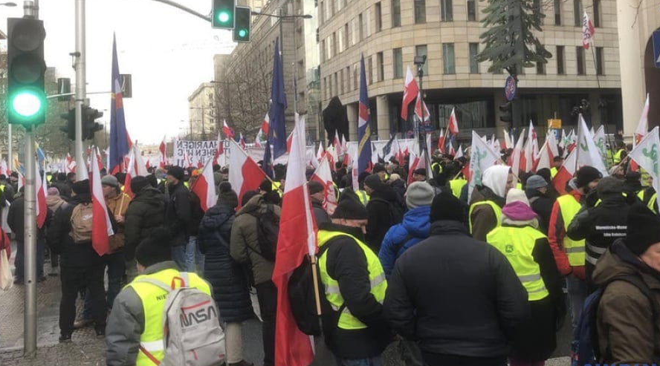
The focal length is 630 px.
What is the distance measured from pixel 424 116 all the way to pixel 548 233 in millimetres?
9753

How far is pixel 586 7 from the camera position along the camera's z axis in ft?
154

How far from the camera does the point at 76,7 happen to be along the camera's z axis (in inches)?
441

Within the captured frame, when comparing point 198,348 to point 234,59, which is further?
point 234,59

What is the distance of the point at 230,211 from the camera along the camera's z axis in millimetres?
7039

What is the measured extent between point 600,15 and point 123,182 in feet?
151

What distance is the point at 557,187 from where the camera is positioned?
9.12m

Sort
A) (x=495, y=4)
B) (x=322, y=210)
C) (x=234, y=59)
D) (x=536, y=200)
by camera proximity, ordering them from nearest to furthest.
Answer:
(x=322, y=210) < (x=536, y=200) < (x=495, y=4) < (x=234, y=59)

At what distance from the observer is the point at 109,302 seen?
8873 mm

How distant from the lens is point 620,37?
27.7 meters

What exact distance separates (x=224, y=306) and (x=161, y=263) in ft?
8.49

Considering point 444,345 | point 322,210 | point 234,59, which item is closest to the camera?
point 444,345

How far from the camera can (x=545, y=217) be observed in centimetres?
739

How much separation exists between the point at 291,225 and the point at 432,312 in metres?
1.51

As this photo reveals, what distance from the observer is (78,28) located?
11.3m

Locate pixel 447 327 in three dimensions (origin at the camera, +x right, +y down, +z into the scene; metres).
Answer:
(0.66, 0.82, 3.56)

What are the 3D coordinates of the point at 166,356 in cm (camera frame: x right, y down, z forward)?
(-97, 103, 377)

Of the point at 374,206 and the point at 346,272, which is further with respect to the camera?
the point at 374,206

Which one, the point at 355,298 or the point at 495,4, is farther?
the point at 495,4

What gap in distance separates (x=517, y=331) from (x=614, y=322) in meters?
0.81

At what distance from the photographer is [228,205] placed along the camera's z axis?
7121 mm

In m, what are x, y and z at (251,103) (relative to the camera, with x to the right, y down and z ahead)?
(-5.64, -5.72, 45.32)

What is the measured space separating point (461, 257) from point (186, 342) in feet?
5.57
